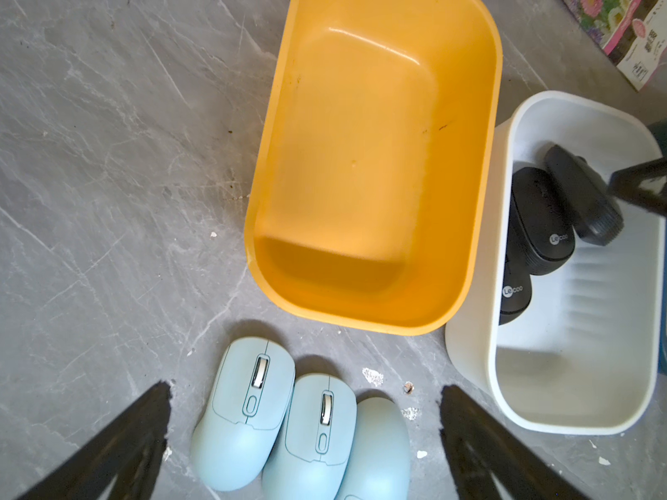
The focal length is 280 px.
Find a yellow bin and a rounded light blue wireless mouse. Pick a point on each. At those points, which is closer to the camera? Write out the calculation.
Yellow bin: pixel (363, 217), depth: about 25.1 cm
Rounded light blue wireless mouse: pixel (238, 426), depth: about 19.1 cm
Depths: 19.1 < 25.1
Closer: rounded light blue wireless mouse
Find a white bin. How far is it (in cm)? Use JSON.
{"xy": [563, 367], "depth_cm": 27.2}
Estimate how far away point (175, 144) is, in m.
0.226
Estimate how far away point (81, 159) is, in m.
0.212
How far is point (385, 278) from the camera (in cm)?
25.2
